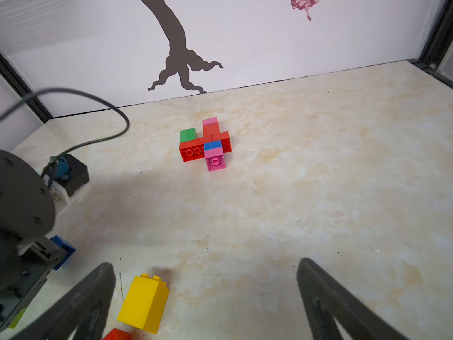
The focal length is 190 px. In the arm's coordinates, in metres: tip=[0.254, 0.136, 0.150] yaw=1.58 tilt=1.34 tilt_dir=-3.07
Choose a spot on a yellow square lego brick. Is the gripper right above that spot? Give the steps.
Yellow square lego brick: at (143, 305)
Going straight down, the gripper lands at: (243, 336)
Offset right in the picture ≈ -0.094 m
Offset up in the picture ≈ 0.020 m
Picture right, in the arm's axes = (cos(yaw), sin(yaw)) = (cos(1.58), sin(1.58)) = (-0.009, 1.000)
Picture up, in the arm's axes = (-sin(yaw), cos(yaw)) = (-1.000, -0.009)
Move = offset right × picture right + offset up × picture up = -0.094 × (-0.009, 1.000) + 0.020 × (-1.000, -0.009) = (-0.019, -0.094) m
Goal = tip + move = (0.254, 0.136) + (-0.019, -0.094) = (0.235, 0.042) m
Distance to move = √((-0.019)² + (-0.094)²) = 0.096 m
Lined up (within 0.02 m)? 0.096 ≥ 0.02, so no
